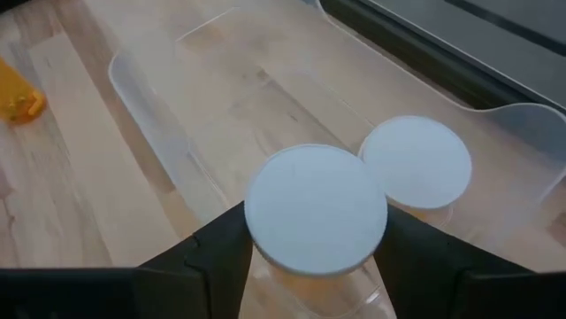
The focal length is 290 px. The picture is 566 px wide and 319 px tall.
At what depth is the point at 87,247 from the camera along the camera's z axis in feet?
0.64

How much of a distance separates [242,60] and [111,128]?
0.425ft

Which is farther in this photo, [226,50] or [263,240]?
[226,50]

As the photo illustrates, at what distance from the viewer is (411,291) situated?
7.5cm

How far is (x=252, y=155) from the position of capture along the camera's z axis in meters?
0.22

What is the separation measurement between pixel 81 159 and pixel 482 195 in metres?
0.30

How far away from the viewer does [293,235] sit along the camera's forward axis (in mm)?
87

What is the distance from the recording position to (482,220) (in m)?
0.18

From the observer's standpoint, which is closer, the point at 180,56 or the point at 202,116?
the point at 202,116

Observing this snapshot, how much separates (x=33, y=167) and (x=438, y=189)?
0.29 m

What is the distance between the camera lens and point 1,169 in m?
0.24

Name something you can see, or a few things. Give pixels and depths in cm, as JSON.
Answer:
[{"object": "basket", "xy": [145, 93], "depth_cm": 26.0}]

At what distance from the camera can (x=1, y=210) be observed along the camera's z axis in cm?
21.7

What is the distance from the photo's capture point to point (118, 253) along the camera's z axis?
19.1 centimetres

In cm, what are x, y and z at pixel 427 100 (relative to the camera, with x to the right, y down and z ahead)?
(11.2, -4.7, 22.2)

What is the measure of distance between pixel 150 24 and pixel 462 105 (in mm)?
315

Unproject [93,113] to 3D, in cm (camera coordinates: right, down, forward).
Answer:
(-17.0, -4.3, 25.5)

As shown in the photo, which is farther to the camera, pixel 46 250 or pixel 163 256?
pixel 46 250
